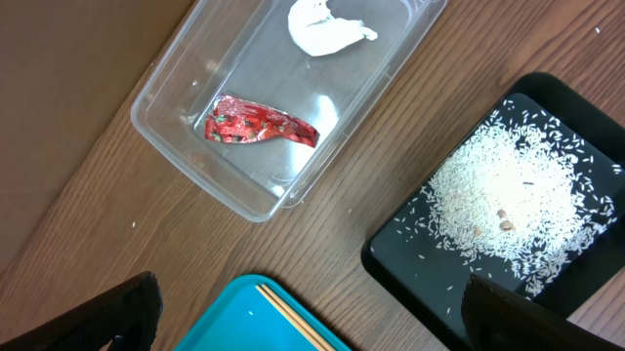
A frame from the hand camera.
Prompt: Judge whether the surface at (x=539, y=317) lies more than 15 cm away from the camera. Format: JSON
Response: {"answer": false}

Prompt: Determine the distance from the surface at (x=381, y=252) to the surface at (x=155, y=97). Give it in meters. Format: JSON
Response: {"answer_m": 0.299}

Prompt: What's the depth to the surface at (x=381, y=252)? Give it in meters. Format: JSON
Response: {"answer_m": 0.371}

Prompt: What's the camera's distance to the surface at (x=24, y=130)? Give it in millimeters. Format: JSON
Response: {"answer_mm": 354}

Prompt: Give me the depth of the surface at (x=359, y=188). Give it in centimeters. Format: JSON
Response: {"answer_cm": 38.0}

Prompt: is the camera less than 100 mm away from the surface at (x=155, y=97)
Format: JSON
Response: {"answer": false}

